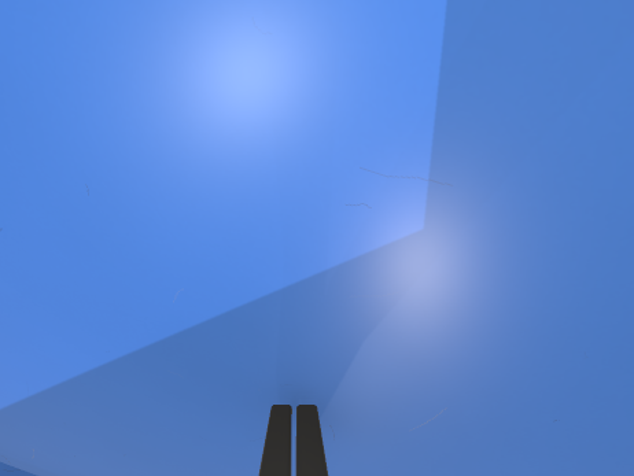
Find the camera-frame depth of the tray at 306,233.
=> Looks like 6.5 centimetres.
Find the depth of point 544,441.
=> Looks like 8.4 centimetres.
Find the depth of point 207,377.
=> Looks like 9.7 centimetres.
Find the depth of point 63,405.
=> Looks like 12.5 centimetres.
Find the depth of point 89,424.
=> Looks like 12.9 centimetres.
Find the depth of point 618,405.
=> Looks like 7.3 centimetres.
